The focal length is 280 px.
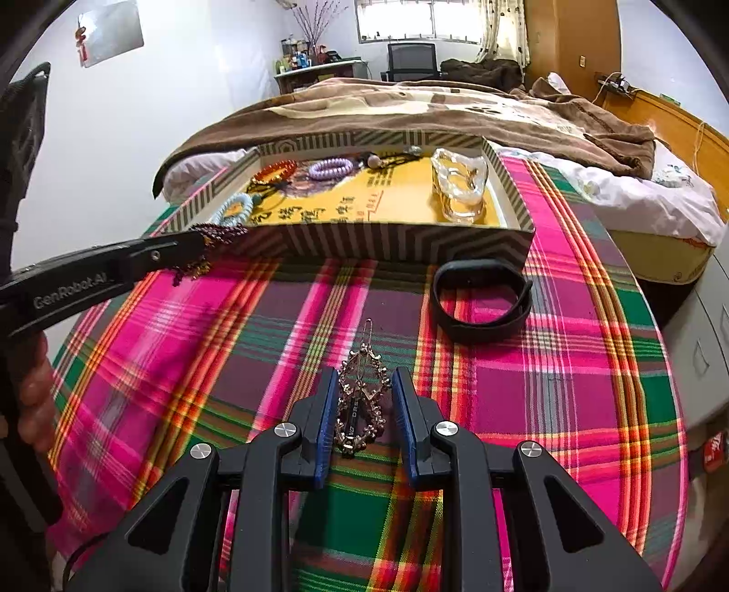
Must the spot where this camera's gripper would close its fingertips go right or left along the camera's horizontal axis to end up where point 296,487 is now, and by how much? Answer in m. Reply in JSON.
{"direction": "left", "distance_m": 0.020}

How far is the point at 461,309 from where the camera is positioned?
6.44 inches

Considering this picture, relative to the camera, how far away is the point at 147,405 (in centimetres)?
13.8

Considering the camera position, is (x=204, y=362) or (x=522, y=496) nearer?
(x=522, y=496)

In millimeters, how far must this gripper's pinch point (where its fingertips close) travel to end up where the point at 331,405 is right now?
37

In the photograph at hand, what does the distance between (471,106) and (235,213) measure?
3.404 ft

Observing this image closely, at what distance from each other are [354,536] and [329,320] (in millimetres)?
122

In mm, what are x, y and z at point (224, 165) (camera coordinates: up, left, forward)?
(353, 347, 579)

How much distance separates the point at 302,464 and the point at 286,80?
280.8cm

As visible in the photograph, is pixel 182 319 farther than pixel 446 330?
Yes

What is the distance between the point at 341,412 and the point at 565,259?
20.4cm

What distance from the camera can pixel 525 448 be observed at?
0.210ft

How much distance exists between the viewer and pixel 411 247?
0.598ft

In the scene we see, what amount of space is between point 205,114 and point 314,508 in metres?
1.993

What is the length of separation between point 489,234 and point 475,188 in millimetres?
62

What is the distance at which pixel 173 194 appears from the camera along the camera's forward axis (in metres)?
0.653

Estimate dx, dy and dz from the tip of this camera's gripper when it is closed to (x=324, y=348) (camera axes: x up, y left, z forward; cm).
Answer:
(1.2, 2.3, 2.8)

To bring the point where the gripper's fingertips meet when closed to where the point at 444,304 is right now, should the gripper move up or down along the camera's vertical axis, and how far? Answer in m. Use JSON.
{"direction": "up", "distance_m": 0.037}

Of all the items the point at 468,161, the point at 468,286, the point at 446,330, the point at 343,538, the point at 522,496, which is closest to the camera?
the point at 522,496

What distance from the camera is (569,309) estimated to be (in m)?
0.153

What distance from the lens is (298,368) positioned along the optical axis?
0.151 meters

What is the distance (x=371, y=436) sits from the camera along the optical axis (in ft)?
0.392

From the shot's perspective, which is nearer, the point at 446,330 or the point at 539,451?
the point at 539,451

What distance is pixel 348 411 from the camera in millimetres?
121

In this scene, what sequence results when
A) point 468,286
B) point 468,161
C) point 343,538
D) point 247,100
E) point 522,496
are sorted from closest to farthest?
point 522,496 → point 343,538 → point 468,286 → point 468,161 → point 247,100

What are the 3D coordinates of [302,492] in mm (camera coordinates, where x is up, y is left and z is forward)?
(-85, 27, 105)

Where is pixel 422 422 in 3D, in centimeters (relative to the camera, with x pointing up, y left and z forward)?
(-3.7, -1.9, 8.1)
